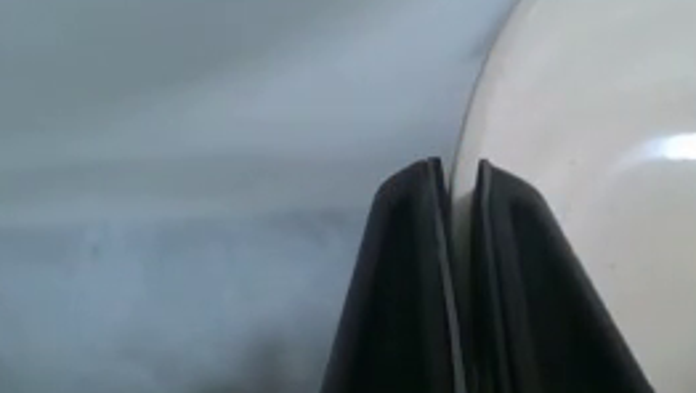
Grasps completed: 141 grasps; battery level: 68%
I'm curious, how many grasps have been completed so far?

So far, 141 grasps have been completed.

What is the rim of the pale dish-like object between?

The two black gripper fingers

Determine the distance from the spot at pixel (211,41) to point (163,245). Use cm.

Approx. 53.9 cm.

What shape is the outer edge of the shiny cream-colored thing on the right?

Curved, like part of a circle

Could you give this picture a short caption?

Gripper at the edge of a pale dish

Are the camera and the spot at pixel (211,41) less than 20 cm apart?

No.

